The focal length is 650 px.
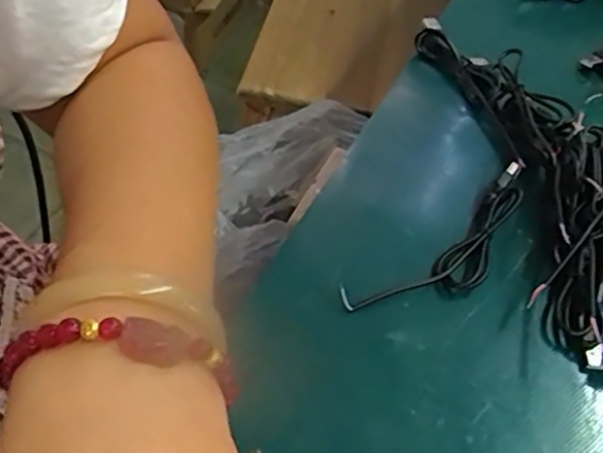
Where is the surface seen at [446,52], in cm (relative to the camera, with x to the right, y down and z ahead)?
(10.3, -12.4, 45.9)

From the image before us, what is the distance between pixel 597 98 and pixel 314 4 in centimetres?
55.2

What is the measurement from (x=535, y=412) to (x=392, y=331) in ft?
0.24

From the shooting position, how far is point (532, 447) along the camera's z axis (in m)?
0.29

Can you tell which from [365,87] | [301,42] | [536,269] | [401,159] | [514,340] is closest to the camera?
[514,340]

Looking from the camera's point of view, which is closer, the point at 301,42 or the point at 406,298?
the point at 406,298

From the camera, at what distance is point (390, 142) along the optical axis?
1.445ft

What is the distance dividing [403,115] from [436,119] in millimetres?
25

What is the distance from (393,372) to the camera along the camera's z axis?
30.3 cm

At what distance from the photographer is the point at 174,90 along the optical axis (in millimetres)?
300

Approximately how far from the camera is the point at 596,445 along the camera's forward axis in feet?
0.96

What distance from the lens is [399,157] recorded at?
42.7cm

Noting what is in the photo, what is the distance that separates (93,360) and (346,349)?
0.543 ft

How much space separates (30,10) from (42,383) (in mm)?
157

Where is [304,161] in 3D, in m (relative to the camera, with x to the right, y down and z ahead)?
(0.003, -0.064, 0.638)

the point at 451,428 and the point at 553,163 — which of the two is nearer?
the point at 451,428

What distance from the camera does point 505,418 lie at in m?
0.29

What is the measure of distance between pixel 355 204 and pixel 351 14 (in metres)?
0.60

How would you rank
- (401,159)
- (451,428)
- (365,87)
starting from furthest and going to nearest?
(365,87), (401,159), (451,428)

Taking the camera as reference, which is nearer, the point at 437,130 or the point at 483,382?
the point at 483,382

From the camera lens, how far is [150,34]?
0.31 metres

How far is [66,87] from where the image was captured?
0.28 metres

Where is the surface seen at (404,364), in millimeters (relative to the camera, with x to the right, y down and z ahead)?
(49, 65, 307)
